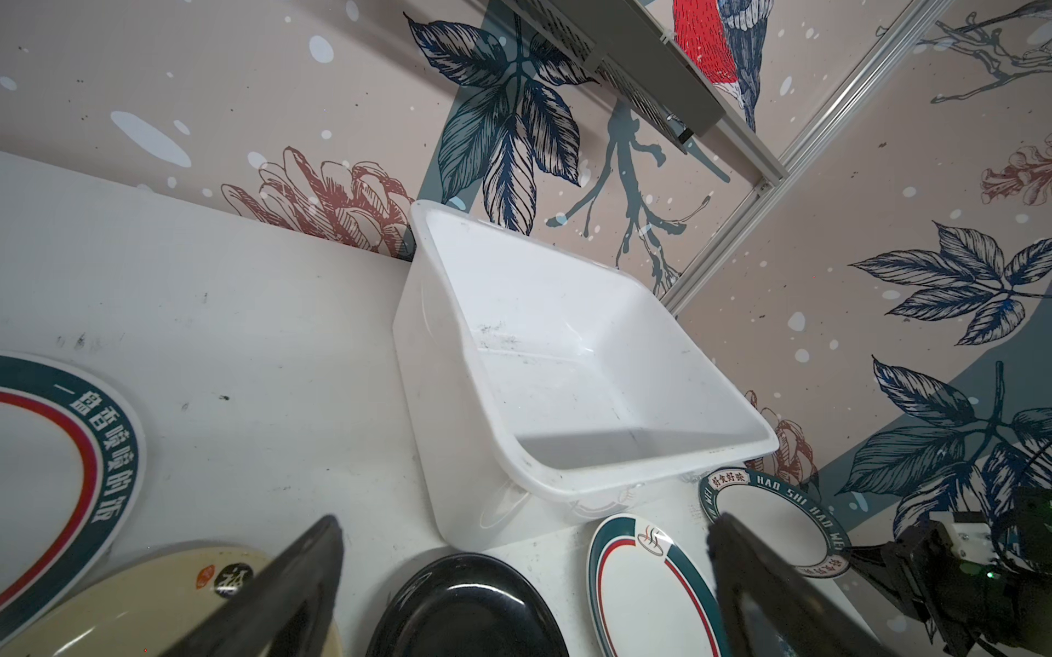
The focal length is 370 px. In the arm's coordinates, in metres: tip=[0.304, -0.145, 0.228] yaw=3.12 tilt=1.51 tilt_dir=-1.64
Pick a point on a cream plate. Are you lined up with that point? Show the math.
Cream plate: pixel (133, 614)
Spot straight below the gripper: below the picture
Error right in the picture ≈ -0.109 m
Error up in the picture ≈ 0.040 m
Picture right, in the arm's axes = (cos(yaw), sin(yaw)) = (cos(3.12), sin(3.12)) = (-1.000, 0.022)
Picture up, in the arm's axes = (-sin(yaw), cos(yaw)) = (-0.022, -1.000)
Move = error right * picture right + error up * picture up = -0.109 * (-1.000, 0.022) + 0.040 * (-0.022, -1.000) = (0.108, -0.042) m
New position = tip + move = (0.304, -0.145) + (0.108, -0.042) = (0.412, -0.187) m
Distance to move = sqrt(0.108^2 + (-0.042)^2) = 0.116 m
Lined up (within 0.02 m)? 0.116 >= 0.02, so no
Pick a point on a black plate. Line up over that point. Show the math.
Black plate: pixel (469, 607)
Spot straight below the gripper: below the picture
Error right in the picture ≈ 0.076 m
Error up in the picture ≈ 0.077 m
Picture right, in the arm's axes = (cos(yaw), sin(yaw)) = (cos(3.12), sin(3.12)) = (-1.000, 0.022)
Picture up, in the arm's axes = (-sin(yaw), cos(yaw)) = (-0.022, -1.000)
Move = error right * picture right + error up * picture up = 0.076 * (-1.000, 0.022) + 0.077 * (-0.022, -1.000) = (-0.078, -0.075) m
New position = tip + move = (0.304, -0.145) + (-0.078, -0.075) = (0.226, -0.220) m
Distance to move = sqrt((-0.078)^2 + (-0.075)^2) = 0.108 m
Lined up before the move (within 0.02 m)? 0.108 >= 0.02, so no
